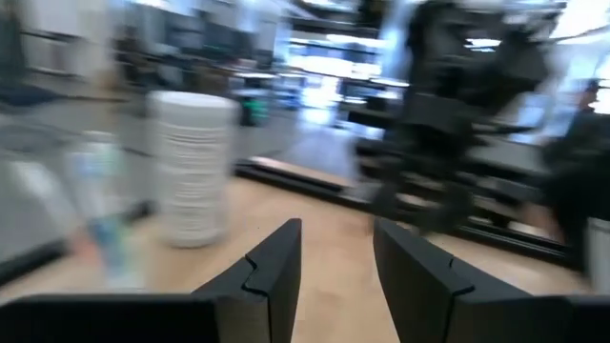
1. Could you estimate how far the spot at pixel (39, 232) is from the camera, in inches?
69.0 in from the camera.
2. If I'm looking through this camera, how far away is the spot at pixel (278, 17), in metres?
Its depth is about 4.539 m.
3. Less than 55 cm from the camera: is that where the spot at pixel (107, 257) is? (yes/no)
Yes.
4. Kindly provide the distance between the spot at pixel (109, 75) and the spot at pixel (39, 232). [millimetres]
roughly 3168 mm
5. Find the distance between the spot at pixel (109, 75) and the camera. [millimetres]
Somewhere near 4171 mm.
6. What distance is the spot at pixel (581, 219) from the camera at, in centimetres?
54.8 cm.
